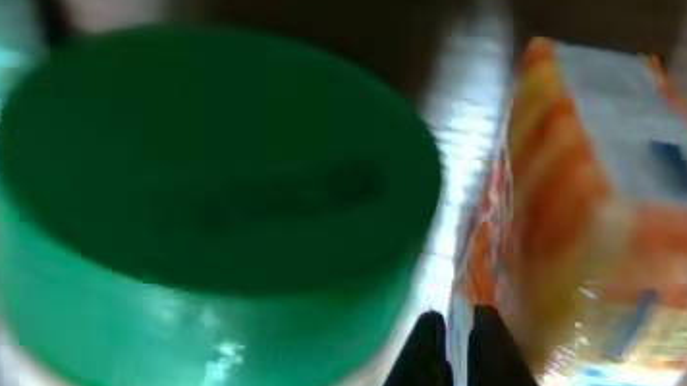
Tell me the distance from the viewpoint to the green-lidded jar at column 211, row 176. Answer in inches. Round it. Don't use digits.
Answer: three inches
If you stretched a string from the orange box at column 626, row 215 straight to the green-lidded jar at column 211, row 176, how long would it be in inches? Round it. Don't use digits.
Answer: two inches
Please tell me the depth of the orange box at column 626, row 215 as seen from the camera. Answer in inches. Round it. Don't use digits.
Answer: three inches
What is the depth value of pixel column 267, row 361 in inches? Round it. Don't use digits.
Answer: three inches
How far back from the lens is pixel column 601, row 286 in inches? Round it. Don't use digits.
Answer: three inches
